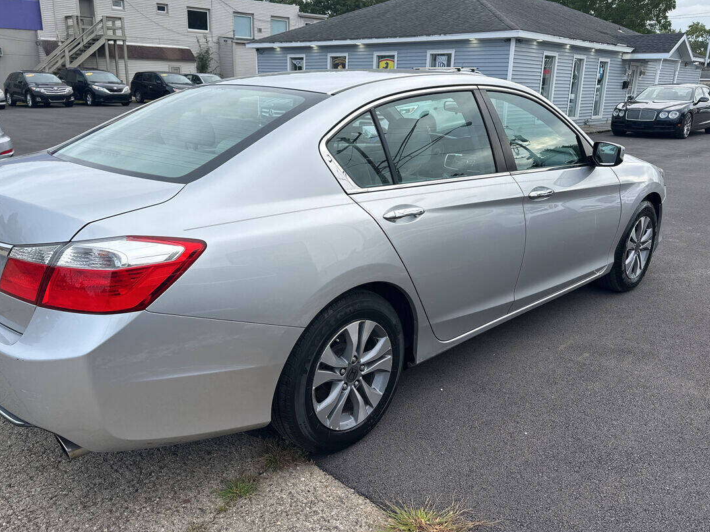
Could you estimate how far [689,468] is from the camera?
2.68m

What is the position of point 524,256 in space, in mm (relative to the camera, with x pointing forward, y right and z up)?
(3409, 925, 54)

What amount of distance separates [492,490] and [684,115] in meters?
19.6

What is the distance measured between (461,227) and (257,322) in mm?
1223

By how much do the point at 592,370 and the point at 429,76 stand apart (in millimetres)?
1888

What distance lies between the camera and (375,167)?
2.72 meters

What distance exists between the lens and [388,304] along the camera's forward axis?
272 centimetres

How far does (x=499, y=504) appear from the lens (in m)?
2.42

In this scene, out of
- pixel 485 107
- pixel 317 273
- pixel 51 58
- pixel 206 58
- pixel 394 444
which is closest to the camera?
pixel 317 273

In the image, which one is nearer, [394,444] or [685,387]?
[394,444]

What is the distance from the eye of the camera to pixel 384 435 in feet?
9.43

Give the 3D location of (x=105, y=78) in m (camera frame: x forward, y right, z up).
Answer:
(27.50, -11.25, 8.44)

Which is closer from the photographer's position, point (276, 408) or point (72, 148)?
point (276, 408)

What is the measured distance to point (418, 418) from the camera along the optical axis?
3.03 meters

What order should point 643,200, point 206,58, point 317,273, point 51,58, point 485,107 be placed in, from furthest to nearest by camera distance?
point 206,58 > point 51,58 > point 643,200 > point 485,107 > point 317,273

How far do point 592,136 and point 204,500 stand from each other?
19.3 metres

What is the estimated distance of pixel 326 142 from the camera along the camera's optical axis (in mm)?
2538

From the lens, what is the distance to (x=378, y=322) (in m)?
2.68

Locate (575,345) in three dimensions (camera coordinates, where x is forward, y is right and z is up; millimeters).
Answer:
(3914, 1371, -494)

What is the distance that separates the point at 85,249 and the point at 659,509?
2.29m

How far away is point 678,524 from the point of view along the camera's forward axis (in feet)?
7.68

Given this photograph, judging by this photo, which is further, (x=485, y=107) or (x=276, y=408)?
(x=485, y=107)

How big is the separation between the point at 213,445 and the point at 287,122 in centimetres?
145
